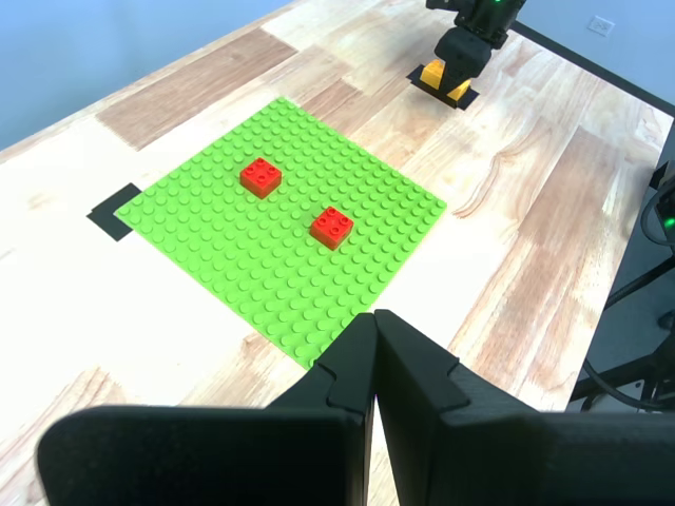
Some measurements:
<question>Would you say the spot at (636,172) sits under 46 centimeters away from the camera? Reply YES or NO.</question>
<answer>NO.</answer>
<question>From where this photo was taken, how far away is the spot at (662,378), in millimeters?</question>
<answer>~581 millimeters.</answer>
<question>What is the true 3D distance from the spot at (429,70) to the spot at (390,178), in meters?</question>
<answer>~0.205 meters.</answer>
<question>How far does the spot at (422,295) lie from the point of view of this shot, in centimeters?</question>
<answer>~41.8 centimeters.</answer>
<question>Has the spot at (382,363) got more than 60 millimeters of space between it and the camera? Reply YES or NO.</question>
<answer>YES.</answer>
